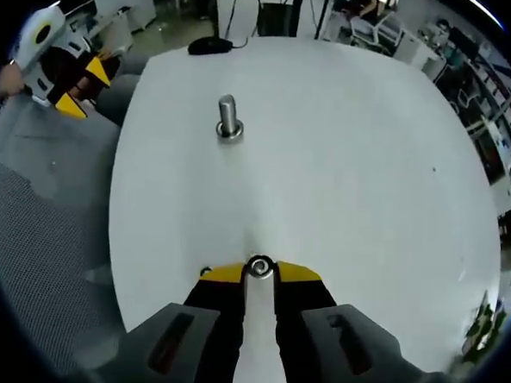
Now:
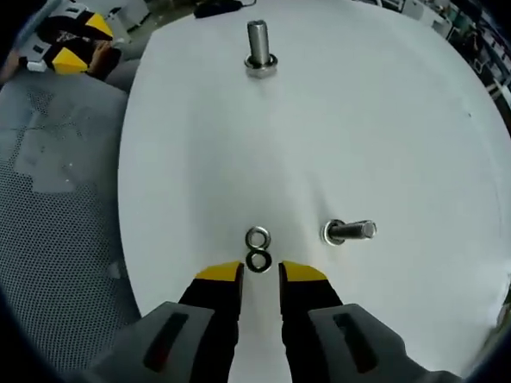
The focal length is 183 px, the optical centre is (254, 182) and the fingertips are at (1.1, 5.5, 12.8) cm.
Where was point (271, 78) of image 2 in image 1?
[238, 144]
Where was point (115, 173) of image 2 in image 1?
[106, 196]
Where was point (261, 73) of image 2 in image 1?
[229, 140]
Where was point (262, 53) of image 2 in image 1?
[230, 124]
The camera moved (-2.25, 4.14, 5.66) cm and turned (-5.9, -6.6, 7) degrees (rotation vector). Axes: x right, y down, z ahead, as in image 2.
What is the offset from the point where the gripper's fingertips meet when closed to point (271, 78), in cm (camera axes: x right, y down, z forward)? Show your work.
Same point in image 1: (238, 144)
Lens distortion: too large to triangulate
Depth by eye ≈ 17.9 cm
Right of the camera ≈ 2.0 cm
Down from the camera ≈ -11.6 cm
Offset = (right, down, depth) − fingertips = (2.0, -11.6, 17.9) − (1.1, 5.5, 12.8) = (0.9, -17.1, 5.1) cm
If I closed now, would that point be between the fingertips? no
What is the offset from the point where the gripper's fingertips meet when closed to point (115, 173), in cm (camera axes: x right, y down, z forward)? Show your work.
Same point in image 1: (106, 196)
Lens distortion: too large to triangulate
Depth by eye ≈ 18.1 cm
Right of the camera ≈ -17.5 cm
Down from the camera ≈ -1.1 cm
Offset = (right, down, depth) − fingertips = (-17.5, -1.1, 18.1) − (1.1, 5.5, 12.8) = (-18.6, -6.6, 5.3) cm
If I closed now, would that point be between the fingertips? no
